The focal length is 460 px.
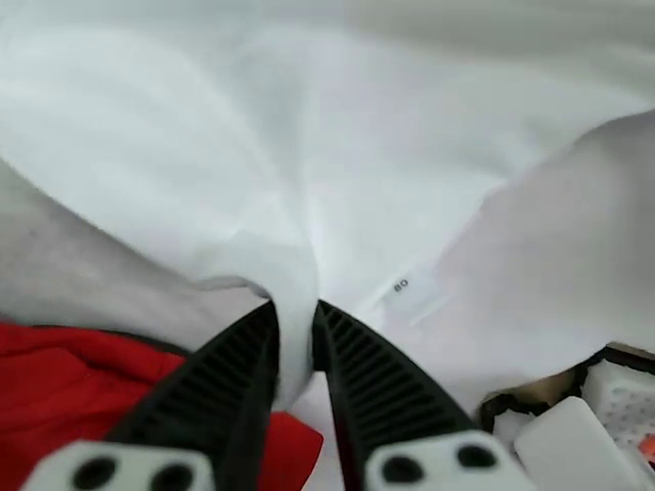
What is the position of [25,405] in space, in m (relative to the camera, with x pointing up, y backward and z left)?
(-0.051, -0.148, 0.097)

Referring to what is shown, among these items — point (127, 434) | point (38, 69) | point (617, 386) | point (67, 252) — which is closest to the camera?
point (127, 434)

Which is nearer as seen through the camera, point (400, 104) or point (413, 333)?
point (400, 104)

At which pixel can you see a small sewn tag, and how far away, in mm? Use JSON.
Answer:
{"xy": [401, 287], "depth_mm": 204}

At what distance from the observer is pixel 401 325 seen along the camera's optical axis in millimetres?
220

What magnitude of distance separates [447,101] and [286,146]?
61 millimetres

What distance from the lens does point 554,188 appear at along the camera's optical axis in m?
0.189

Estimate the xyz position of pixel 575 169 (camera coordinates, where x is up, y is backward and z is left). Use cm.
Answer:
(3.0, -18.6, -9.9)

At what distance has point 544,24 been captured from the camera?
0.508 ft

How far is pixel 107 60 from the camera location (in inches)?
5.71

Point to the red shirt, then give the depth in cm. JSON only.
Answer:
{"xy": [91, 360], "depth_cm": 16.7}

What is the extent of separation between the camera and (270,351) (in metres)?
0.113

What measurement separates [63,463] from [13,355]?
0.102m

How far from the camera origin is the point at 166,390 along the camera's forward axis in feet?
0.303

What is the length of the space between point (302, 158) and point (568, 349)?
0.564 ft

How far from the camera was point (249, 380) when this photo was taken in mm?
99

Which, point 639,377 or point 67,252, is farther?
point 639,377

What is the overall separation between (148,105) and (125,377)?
97 mm

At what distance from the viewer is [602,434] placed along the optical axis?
21.6cm
